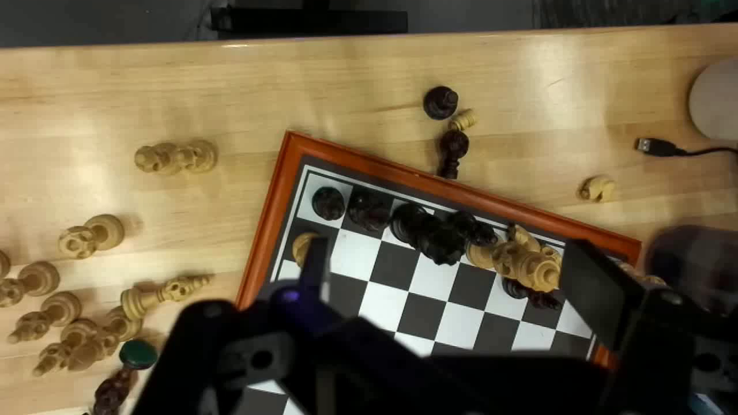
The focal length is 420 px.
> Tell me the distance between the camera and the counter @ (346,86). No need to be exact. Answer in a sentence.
The range from the camera to the counter @ (346,86) is 38 cm.
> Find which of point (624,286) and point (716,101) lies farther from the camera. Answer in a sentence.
Between point (716,101) and point (624,286), the one that lies farther from the camera is point (716,101).
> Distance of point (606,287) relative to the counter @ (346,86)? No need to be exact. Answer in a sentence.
Going straight from the counter @ (346,86) to point (606,287) covers 30 cm.
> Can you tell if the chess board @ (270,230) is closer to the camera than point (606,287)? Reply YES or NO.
NO.
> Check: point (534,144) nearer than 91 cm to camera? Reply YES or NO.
YES.
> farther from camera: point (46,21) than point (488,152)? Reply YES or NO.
YES.
